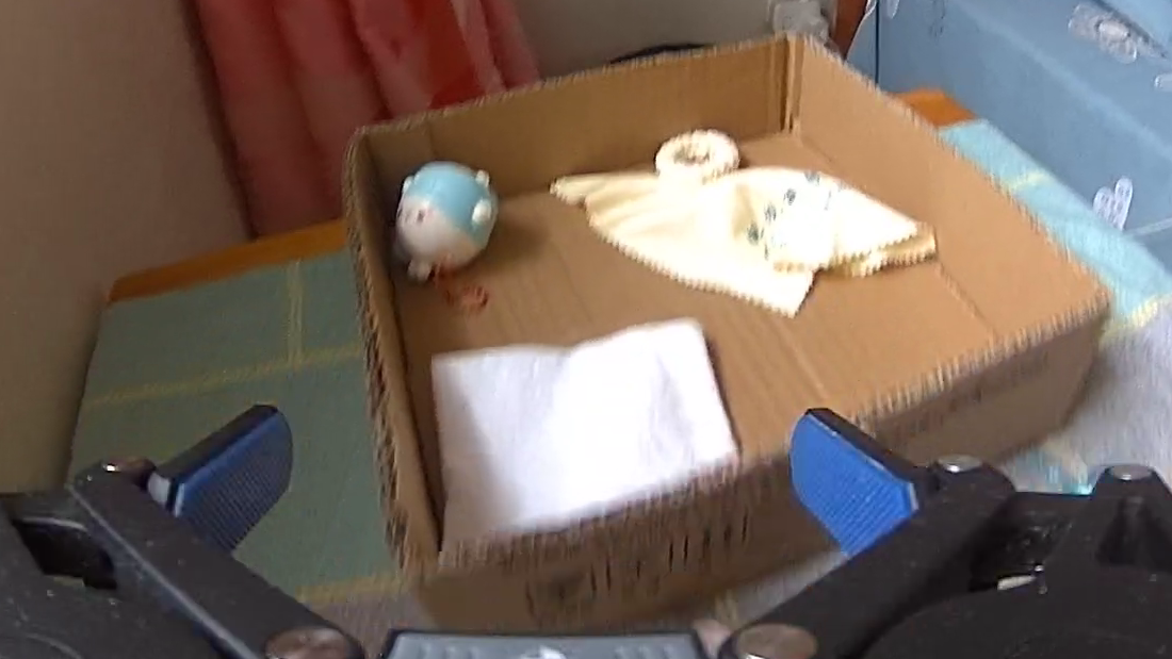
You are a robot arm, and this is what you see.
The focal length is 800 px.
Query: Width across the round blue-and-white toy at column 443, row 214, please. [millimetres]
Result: Around 46 mm.
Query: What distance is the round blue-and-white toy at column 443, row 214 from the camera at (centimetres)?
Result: Around 35.8 cm.
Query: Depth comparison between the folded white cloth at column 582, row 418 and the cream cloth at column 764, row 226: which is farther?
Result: The cream cloth.
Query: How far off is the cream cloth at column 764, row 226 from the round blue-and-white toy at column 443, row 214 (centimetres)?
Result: Around 14.8 cm.
